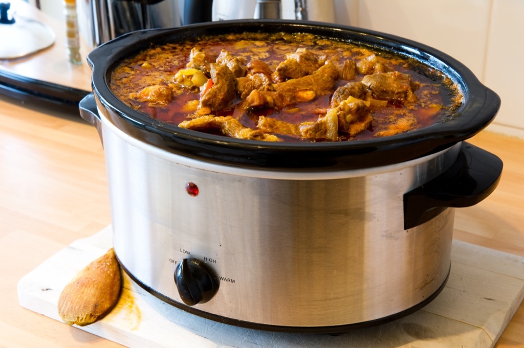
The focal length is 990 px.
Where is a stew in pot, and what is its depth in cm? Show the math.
Position in the image: (282, 88)
Edges: (112, 80), (460, 98)
Size in the image = √((460 - 112)² + (98 - 80)²) = 348 px
True size ≈ 33.2 cm
Depth = focal length × true size / size in the image = 990 × 33.2 / 348 = 94.4 cm
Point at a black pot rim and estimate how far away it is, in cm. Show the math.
Position in the image: (295, 152)
Edges: (93, 92), (493, 117)
Size in the image = √((493 - 93)² + (117 - 92)²) = 401 px
True size ≈ 32.9 cm
Depth = focal length × true size / size in the image = 990 × 32.9 / 401 = 81.2 cm
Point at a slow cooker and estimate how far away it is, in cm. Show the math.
Position in the image: (288, 202)
Edges: (109, 189), (486, 195)
Size in the image = √((486 - 109)² + (195 - 189)²) = 377 px
True size ≈ 32.4 cm
Depth = focal length × true size / size in the image = 990 × 32.4 / 377 = 85.1 cm
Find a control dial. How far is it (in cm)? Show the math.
Position in the image: (195, 281)
Edges: (182, 259), (206, 301)
Size in the image = √((206 - 182)² + (301 - 259)²) = 48 px
True size ≈ 4.2 cm
Depth = focal length × true size / size in the image = 990 × 4.2 / 48 = 86.6 cm
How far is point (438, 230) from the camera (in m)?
0.894
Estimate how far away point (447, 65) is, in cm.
97.3
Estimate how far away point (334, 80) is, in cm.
97.6
